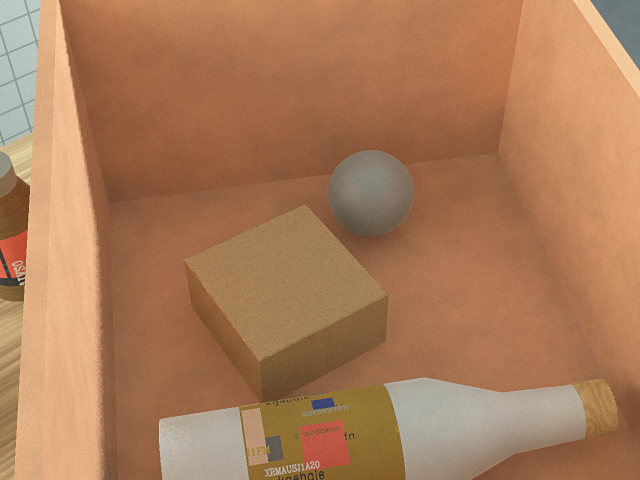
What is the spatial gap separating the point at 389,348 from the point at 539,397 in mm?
107

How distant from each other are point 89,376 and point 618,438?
287 mm

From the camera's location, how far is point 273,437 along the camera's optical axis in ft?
1.455

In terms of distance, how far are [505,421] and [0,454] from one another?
276mm

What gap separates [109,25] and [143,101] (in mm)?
59

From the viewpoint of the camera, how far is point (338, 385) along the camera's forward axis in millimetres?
535

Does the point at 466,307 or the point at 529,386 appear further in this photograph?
the point at 466,307

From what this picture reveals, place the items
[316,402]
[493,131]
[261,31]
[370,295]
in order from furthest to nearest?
[493,131], [261,31], [370,295], [316,402]

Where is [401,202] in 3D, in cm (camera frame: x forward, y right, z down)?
(58.5, 5.2, -2.4)

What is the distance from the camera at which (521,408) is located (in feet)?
1.541

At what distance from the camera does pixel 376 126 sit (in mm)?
637

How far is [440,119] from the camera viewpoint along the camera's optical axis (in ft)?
2.108

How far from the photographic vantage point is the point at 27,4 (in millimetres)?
935

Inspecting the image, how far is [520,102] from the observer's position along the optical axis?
0.614 meters

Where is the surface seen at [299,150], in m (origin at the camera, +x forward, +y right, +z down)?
(0.640, -0.014, -0.062)

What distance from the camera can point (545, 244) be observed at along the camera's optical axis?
60.4cm
